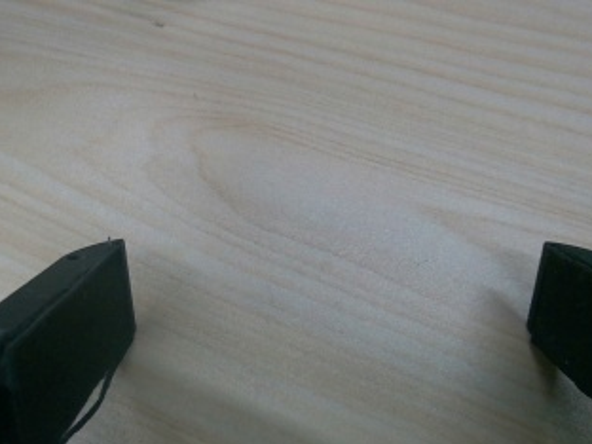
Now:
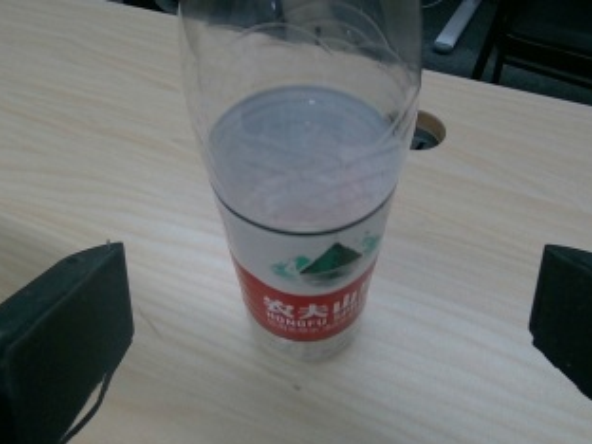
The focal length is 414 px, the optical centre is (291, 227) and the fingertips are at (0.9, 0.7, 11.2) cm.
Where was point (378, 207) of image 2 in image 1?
out of view
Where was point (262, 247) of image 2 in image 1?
out of view
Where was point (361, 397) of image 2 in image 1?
[249, 29]
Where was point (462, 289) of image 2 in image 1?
out of view
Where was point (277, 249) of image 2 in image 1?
out of view
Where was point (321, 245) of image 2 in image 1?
out of view
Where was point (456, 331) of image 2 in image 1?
out of view
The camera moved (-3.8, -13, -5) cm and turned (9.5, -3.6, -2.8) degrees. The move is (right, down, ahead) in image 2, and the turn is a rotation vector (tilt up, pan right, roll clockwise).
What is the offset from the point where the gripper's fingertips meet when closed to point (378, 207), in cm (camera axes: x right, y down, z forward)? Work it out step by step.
Match in image 1: out of view, so can't triangulate
Depth ≈ 12.2 cm
Right of the camera = (x − centre x) × depth / focal length = (378 − 291) × 12.2 / 414 = 2.6 cm
Down from the camera = (y − centre y) × depth / focal length = (207 − 227) × 12.2 / 414 = -0.6 cm
Offset = (right, down, depth) − fingertips = (2.6, -0.6, 12.2) − (0.9, 0.7, 11.2) = (1.7, -1.3, 1.0) cm
Between the fingers? maybe
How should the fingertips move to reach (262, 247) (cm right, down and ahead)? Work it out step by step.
Match in image 1: out of view, so can't triangulate
Depth ≈ 12.6 cm
Right of the camera = (x − centre x) × depth / focal length = (262 − 291) × 12.6 / 414 = -0.9 cm
Down from the camera = (y − centre y) × depth / focal length = (247 − 227) × 12.6 / 414 = 0.6 cm
Offset = (right, down, depth) − fingertips = (-0.9, 0.6, 12.6) − (0.9, 0.7, 11.2) = (-1.8, -0.1, 1.4) cm
Between the fingers? maybe
